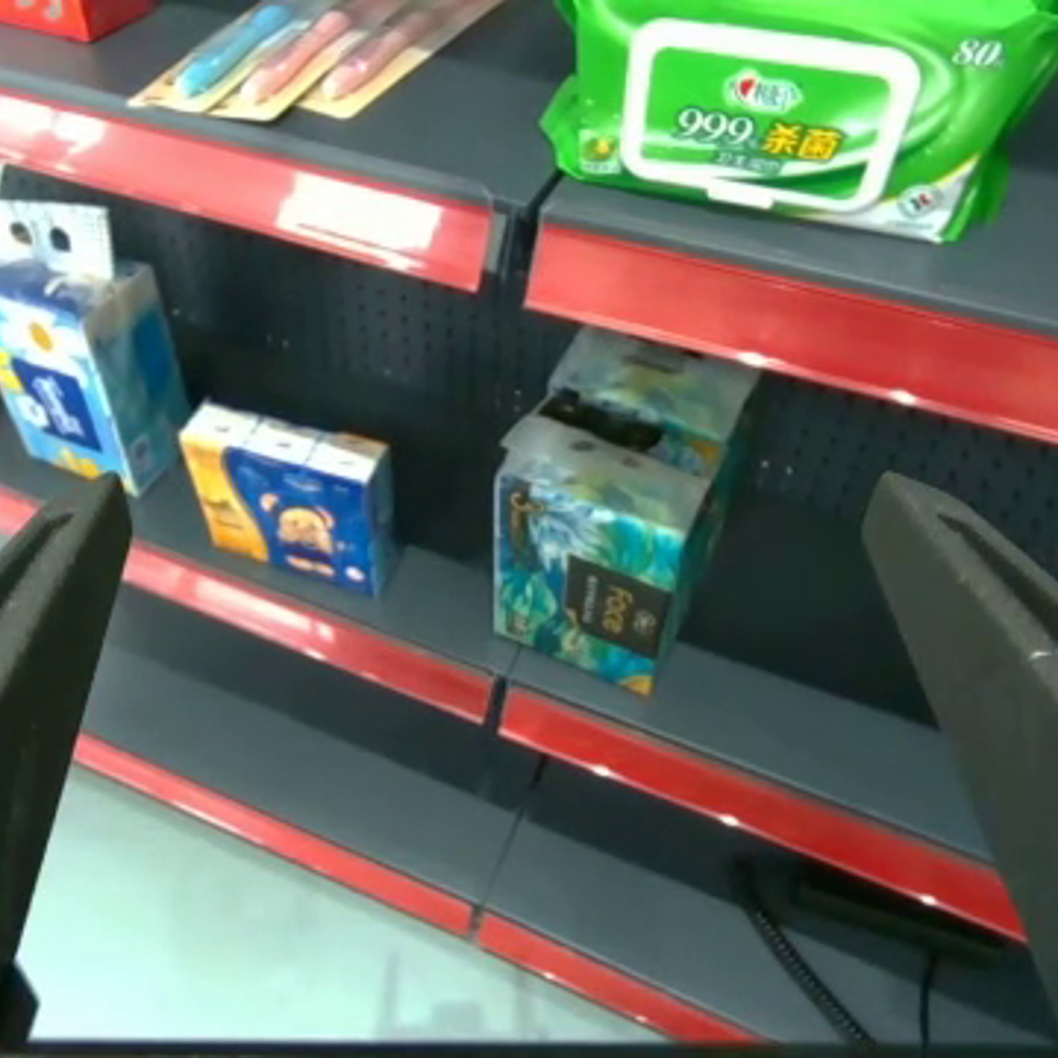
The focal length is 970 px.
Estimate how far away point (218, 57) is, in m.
0.533
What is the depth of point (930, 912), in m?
0.962
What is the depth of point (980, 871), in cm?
63.6
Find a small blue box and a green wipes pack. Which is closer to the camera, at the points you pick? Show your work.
Small blue box: at (69, 327), depth ~ 73.8 cm
Green wipes pack: at (806, 107), depth ~ 39.1 cm
Comparison: 39.1 < 73.8
Closer: green wipes pack
